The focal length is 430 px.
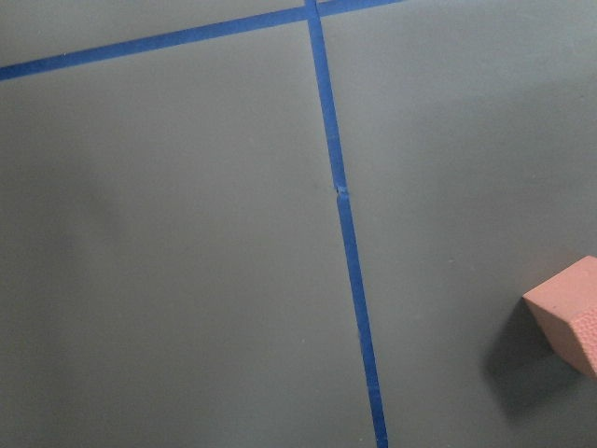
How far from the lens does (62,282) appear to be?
34.8cm

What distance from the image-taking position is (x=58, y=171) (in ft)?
1.103

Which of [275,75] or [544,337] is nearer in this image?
[275,75]

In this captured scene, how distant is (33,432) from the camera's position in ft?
1.203

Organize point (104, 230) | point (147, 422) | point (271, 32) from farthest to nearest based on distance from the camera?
1. point (147, 422)
2. point (104, 230)
3. point (271, 32)

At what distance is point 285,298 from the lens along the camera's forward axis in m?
0.349

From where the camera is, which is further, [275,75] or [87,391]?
[87,391]

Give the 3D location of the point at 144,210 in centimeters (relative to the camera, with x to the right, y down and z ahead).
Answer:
(-12.1, -1.3, 34.0)

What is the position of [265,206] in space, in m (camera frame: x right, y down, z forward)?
(-0.026, -0.016, 0.339)

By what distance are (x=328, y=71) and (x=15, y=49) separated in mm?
236

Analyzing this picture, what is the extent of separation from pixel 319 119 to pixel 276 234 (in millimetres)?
95

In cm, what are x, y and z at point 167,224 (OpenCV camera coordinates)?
(-10.3, -0.2, 34.1)

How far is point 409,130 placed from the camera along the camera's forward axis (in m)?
0.330

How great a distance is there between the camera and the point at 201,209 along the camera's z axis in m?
0.339

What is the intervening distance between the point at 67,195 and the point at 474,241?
12.62 inches

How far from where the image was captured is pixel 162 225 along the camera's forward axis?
0.341m

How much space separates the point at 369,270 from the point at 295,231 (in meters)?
0.067

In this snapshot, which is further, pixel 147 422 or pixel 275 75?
pixel 147 422

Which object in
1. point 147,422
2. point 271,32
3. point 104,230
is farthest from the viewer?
point 147,422

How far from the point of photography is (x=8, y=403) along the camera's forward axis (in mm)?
363

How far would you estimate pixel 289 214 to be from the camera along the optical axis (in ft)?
1.114

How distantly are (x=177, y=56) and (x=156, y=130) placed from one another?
0.187 ft

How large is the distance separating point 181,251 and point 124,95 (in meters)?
0.126
